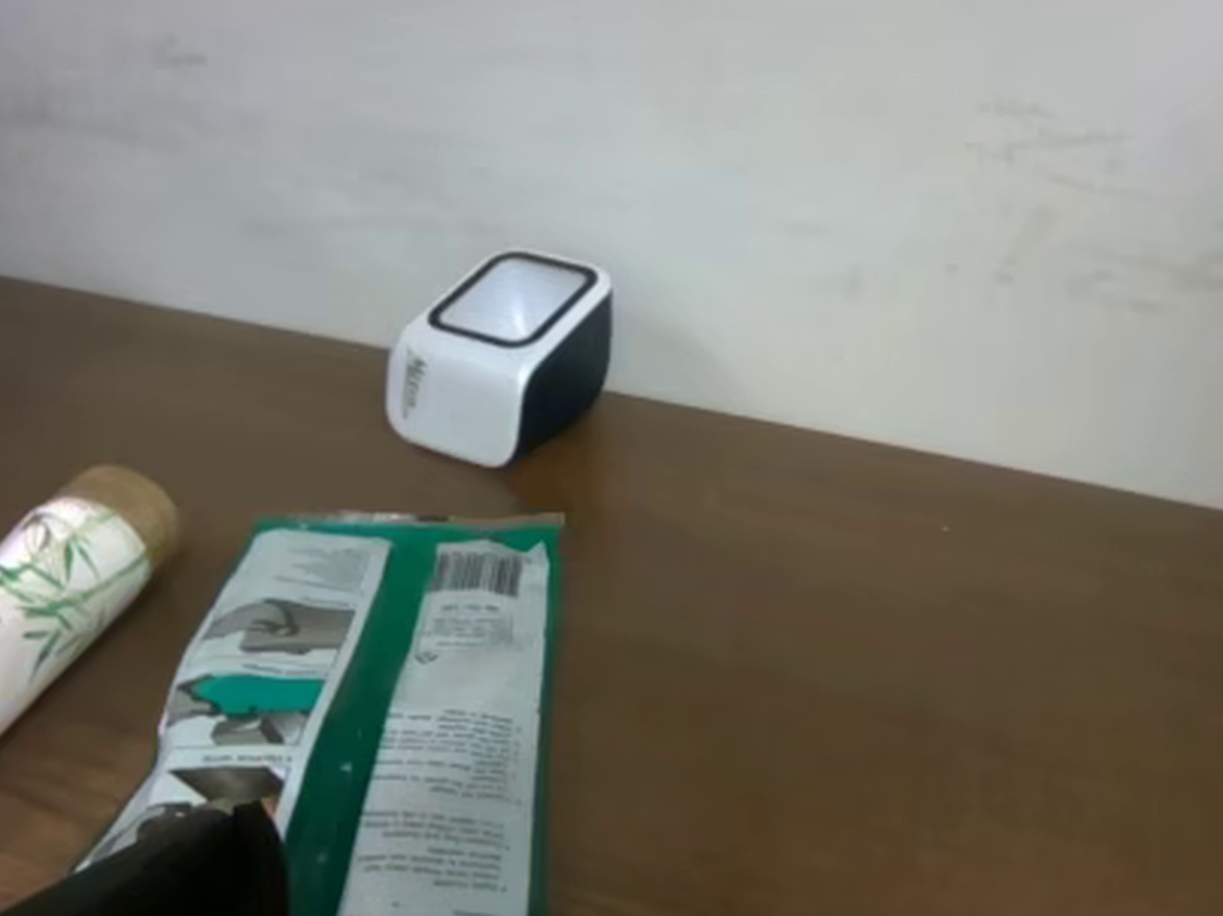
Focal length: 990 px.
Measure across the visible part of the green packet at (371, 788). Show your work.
True size ≈ 11.8 cm
Endpoints: (150, 779), (544, 796)
Size in pixels = √((544 − 150)² + (796 − 779)²) = 394 px
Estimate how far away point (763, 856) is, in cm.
32.2
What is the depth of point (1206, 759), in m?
0.39
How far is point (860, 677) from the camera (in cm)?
41.2
